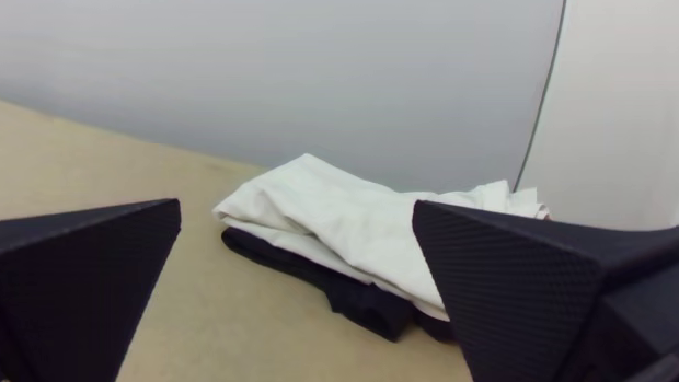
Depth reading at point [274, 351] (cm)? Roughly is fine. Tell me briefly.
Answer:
From the viewpoint of this photo, point [274, 351] is 25 cm away.
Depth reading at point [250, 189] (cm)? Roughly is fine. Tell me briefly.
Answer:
From the viewpoint of this photo, point [250, 189] is 36 cm away.
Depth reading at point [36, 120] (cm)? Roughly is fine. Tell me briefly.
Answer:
From the viewpoint of this photo, point [36, 120] is 43 cm away.
